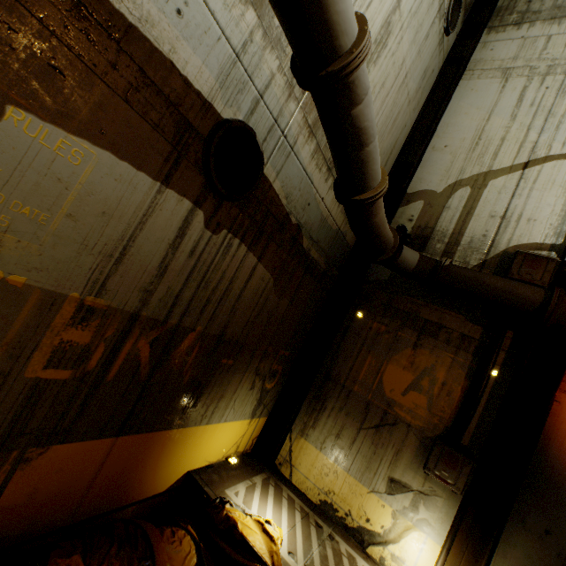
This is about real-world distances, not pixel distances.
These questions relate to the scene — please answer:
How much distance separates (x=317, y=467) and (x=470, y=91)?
8835mm

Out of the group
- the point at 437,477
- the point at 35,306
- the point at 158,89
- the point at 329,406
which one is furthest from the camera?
the point at 329,406

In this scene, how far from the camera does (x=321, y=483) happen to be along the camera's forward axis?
5301mm

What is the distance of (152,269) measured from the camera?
281cm

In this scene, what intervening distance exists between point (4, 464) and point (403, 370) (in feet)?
17.9

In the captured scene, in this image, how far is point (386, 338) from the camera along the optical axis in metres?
5.61

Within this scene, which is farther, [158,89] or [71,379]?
[71,379]

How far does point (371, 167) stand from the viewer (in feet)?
10.1

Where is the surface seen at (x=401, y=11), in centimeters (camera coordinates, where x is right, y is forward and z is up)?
(195, 468, 449)

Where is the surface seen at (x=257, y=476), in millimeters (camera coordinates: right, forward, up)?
(-459, 5156, -3521)

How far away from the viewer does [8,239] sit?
1.92 m

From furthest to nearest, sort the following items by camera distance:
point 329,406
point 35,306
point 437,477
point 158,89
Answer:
1. point 329,406
2. point 437,477
3. point 158,89
4. point 35,306

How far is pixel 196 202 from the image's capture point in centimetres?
294

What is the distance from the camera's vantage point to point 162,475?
3975mm

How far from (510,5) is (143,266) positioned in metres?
10.3

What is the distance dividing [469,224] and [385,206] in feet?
5.65

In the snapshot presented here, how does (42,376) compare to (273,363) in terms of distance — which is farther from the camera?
(273,363)

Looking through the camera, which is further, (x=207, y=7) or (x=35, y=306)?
(x=207, y=7)

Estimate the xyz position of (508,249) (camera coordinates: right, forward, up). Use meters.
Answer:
(4.11, 5.17, 0.61)

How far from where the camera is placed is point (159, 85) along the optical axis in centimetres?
231

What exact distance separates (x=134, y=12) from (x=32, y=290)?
84.8 inches

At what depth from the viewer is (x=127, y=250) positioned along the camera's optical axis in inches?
101

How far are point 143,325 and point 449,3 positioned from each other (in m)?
8.54
